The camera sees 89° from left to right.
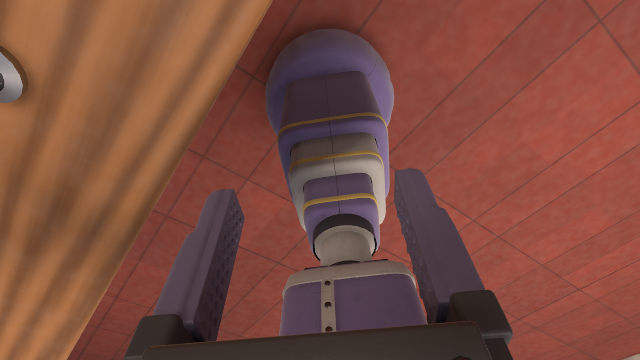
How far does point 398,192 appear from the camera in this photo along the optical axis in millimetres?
120

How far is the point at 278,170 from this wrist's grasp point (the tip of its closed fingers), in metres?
1.312

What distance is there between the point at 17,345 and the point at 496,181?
5.451 ft

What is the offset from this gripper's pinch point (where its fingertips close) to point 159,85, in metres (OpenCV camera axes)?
(-0.153, -0.097, 0.186)

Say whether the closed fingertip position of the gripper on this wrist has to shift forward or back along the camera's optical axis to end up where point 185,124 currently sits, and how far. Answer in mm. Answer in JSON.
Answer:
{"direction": "forward", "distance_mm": 214}

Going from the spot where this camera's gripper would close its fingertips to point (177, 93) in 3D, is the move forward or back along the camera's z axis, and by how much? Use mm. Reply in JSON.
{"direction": "forward", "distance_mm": 191}

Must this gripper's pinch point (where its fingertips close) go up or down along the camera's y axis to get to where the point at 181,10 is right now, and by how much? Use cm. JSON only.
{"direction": "up", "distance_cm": 14.9}

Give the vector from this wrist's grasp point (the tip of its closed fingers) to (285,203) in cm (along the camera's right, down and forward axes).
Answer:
(-16.2, 10.5, 141.8)

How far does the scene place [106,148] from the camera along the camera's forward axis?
0.358 meters

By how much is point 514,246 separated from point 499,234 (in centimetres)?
15.1

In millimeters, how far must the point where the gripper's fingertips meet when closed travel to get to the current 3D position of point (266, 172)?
1325

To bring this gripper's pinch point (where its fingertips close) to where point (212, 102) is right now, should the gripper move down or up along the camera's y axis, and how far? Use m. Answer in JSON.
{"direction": "up", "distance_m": 0.087}

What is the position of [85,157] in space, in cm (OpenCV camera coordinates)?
(-26.1, -2.5, 36.4)

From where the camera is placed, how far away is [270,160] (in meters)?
1.396

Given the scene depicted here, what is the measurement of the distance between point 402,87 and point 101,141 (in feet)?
3.471

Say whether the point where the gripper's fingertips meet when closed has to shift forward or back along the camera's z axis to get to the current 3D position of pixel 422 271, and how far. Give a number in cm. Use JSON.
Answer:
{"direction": "back", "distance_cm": 3.6}

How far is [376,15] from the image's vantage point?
3.476 feet

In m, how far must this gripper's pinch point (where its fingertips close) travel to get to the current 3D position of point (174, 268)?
0.057

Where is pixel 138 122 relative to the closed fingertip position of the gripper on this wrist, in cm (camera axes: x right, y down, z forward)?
(-18.7, -6.6, 20.9)

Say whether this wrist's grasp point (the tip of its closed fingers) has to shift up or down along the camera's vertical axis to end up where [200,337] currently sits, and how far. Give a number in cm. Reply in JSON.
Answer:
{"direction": "down", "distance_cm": 3.7}
